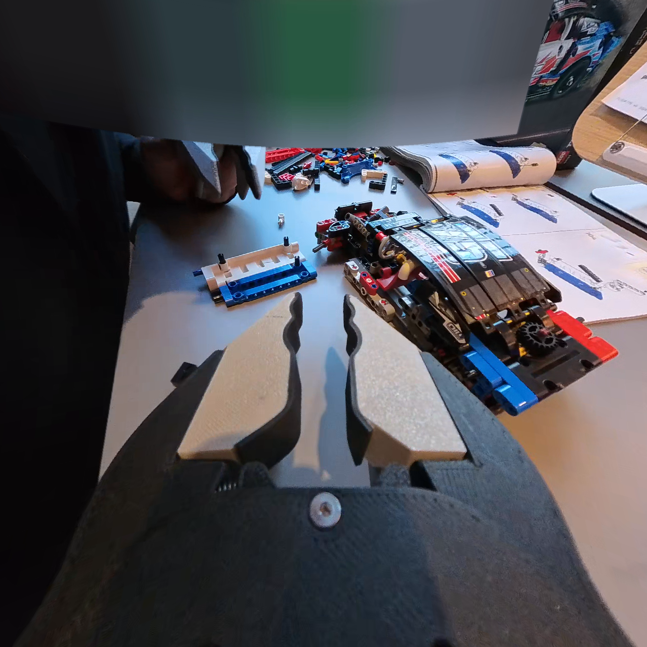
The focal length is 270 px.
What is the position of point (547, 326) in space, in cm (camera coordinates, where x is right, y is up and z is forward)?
(13.7, -0.2, 16.7)

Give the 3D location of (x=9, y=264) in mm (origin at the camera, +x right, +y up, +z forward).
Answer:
(-183, 35, 159)

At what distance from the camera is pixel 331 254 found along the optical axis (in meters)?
0.292

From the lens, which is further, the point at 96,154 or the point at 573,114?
the point at 573,114

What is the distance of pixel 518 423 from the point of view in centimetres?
18.1

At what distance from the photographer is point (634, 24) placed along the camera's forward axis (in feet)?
1.111

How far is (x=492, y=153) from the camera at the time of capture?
0.390 meters

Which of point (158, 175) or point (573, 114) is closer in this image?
point (158, 175)

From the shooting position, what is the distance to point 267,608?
0.128ft

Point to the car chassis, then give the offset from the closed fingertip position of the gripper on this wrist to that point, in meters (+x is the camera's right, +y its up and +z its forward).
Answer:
(455, 280), offset (0.083, 0.013, 0.017)

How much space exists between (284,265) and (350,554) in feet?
0.801

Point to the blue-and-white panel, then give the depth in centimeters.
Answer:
(259, 271), 25.9 centimeters

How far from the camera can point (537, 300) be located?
6.82 inches

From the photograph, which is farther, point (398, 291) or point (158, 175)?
point (158, 175)

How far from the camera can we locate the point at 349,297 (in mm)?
134

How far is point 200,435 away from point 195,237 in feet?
0.948

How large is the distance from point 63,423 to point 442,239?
0.967ft

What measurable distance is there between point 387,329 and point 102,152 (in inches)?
11.83

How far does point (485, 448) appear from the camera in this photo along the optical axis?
65 millimetres
